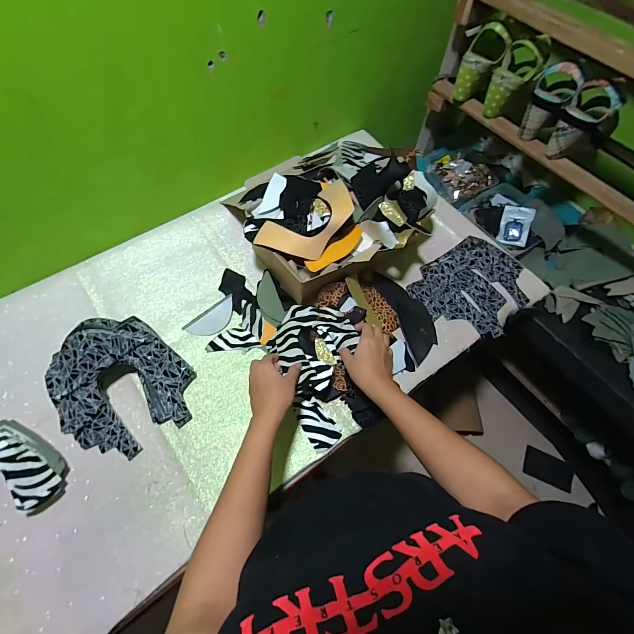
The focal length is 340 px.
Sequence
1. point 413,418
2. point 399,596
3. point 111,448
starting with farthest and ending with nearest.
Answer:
point 111,448 → point 413,418 → point 399,596

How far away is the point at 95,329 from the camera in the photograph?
53.7 cm

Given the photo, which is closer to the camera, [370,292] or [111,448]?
[111,448]

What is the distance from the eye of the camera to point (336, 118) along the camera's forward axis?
0.84 m

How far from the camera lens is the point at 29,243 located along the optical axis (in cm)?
62.2

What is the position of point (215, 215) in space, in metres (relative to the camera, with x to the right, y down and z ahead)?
(-0.229, -0.231, 0.763)

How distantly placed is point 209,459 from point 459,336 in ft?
1.66

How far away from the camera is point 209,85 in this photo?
0.59 metres

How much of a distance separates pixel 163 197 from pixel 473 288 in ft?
2.25

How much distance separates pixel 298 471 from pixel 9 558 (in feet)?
1.37

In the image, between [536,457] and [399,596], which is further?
[536,457]

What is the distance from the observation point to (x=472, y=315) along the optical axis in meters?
0.67

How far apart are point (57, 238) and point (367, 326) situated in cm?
61.7

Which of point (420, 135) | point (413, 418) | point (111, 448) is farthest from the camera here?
point (420, 135)

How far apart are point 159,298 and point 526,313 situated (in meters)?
0.87

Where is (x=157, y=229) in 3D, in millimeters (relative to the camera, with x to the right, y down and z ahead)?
(-359, -197, 758)

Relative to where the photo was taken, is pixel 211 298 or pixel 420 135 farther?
pixel 420 135

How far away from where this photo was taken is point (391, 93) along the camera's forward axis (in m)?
0.88

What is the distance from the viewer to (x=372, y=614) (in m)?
0.18

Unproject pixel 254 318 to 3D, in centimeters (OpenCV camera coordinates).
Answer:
(-12.1, 0.2, 65.0)

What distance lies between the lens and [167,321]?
64.3 cm

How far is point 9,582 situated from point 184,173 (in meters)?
0.72

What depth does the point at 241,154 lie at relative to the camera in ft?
2.47
